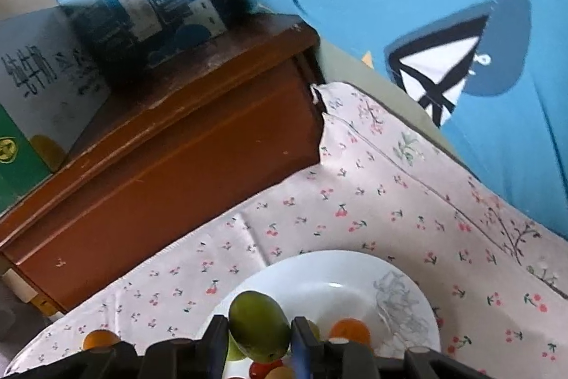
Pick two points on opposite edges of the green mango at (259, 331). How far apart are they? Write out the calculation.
Actual size ≈ 2.7 cm
Edges: (259, 292), (259, 363)
Size in pixels = 363 - 292 = 71 px
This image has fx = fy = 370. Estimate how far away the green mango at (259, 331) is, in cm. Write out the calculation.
Distance from the camera = focal length · actual size / size in pixels = 370 · 2.7 / 71 = 14.1 cm
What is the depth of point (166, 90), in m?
0.365
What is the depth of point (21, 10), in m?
0.530
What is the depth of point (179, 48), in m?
0.518
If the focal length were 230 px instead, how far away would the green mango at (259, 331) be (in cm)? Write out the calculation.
Distance from the camera = focal length · actual size / size in pixels = 230 · 2.7 / 71 = 8.7 cm
